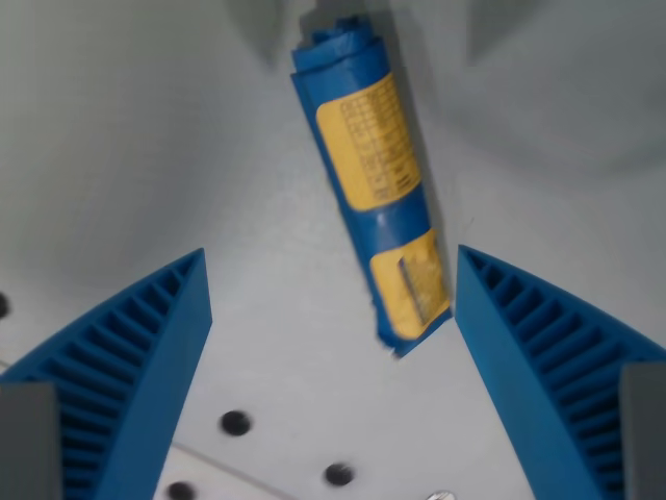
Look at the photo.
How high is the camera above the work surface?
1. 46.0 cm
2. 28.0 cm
2. 28.0 cm

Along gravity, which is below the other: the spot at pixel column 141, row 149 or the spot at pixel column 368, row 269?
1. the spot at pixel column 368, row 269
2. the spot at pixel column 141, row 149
2. the spot at pixel column 141, row 149

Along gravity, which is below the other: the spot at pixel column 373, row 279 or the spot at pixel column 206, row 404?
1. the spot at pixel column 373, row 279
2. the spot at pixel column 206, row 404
2. the spot at pixel column 206, row 404

